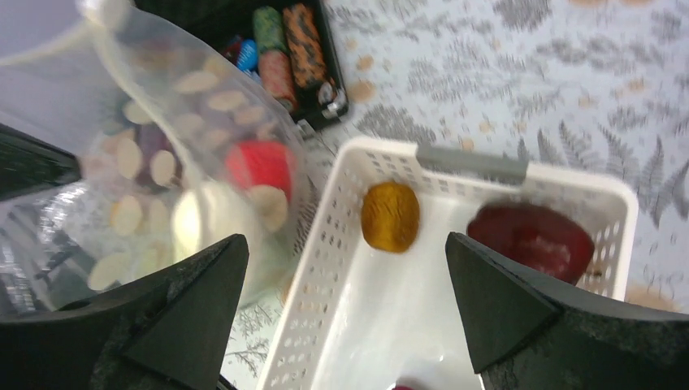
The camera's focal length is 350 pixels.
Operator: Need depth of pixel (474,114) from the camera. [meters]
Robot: The camera is 0.354 m from pixel (474,114).
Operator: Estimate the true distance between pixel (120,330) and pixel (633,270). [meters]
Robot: I'd say 0.336 m.
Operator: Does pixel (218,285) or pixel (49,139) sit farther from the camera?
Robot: Pixel (49,139), it's more distant.
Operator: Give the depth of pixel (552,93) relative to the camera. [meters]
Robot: Estimated at 0.332 m.
